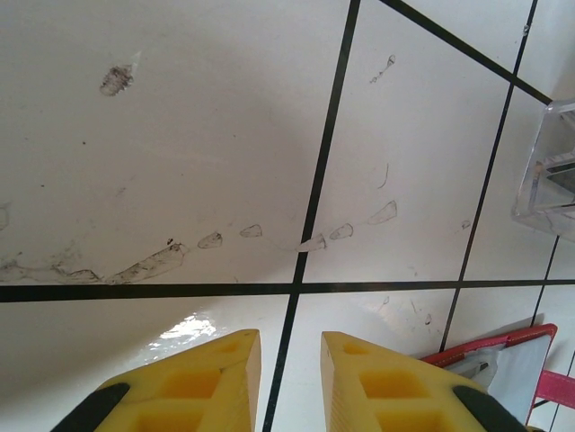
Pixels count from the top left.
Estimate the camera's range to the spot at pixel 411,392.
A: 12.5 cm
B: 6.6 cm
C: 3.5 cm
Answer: B
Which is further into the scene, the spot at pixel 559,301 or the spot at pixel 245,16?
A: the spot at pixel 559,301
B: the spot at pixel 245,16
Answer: A
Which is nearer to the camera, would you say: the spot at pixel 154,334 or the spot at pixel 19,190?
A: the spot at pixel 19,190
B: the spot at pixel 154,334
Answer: A
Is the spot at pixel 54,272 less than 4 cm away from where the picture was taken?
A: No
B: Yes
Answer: A
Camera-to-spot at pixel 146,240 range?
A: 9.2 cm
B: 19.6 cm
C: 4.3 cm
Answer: A
